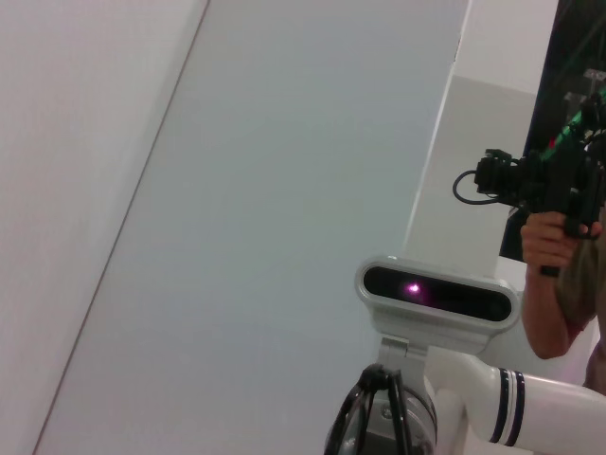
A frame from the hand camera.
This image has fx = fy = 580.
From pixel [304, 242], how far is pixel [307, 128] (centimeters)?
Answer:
Approximately 17.2 cm.
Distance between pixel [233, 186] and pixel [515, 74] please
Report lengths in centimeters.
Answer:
approx 162.4 cm
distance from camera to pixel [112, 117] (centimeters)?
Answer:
That's 72.6 cm.
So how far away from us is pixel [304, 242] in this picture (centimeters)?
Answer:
Maybe 80.3 cm.
